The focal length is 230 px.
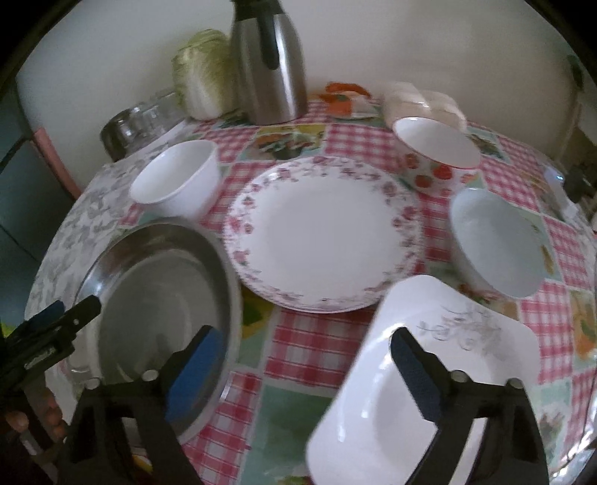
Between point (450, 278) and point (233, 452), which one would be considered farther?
point (450, 278)

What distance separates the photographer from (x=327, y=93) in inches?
13.32

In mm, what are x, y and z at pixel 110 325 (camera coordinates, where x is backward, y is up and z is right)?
(-186, -71, -219)

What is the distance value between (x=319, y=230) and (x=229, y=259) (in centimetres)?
8.8

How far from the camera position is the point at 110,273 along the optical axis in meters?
0.207

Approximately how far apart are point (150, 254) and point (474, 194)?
0.345m

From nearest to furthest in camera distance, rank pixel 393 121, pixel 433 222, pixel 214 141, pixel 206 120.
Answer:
pixel 433 222
pixel 393 121
pixel 214 141
pixel 206 120

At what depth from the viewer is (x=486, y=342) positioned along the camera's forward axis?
135 millimetres

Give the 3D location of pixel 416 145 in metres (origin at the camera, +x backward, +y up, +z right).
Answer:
(-0.241, 0.152, 0.147)

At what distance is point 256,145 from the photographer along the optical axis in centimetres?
31.4

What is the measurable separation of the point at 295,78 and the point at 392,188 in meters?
0.272

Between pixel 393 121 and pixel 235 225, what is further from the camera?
pixel 393 121

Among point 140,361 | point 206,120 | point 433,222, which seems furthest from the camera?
point 206,120

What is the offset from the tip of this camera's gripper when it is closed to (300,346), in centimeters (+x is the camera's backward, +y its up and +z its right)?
(-3.9, -2.7, -0.2)

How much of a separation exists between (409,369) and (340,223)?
0.159 metres

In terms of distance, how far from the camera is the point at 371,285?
0.579 feet

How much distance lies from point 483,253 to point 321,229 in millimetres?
158

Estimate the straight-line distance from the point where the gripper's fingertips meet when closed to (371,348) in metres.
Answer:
0.049

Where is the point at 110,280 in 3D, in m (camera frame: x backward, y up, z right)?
(-0.207, -0.021, -0.234)

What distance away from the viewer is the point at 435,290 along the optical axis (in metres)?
0.149

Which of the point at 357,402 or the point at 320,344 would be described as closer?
the point at 357,402

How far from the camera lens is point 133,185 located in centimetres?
21.1

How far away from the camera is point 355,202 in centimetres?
22.8

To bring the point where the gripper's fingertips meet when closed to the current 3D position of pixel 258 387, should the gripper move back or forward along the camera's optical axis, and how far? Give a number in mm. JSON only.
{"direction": "forward", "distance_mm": 23}

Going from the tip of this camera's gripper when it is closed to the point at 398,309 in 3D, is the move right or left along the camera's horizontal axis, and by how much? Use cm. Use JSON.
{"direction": "right", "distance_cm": 6.6}

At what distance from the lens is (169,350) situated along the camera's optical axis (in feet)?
0.561

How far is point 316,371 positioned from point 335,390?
0.81 inches
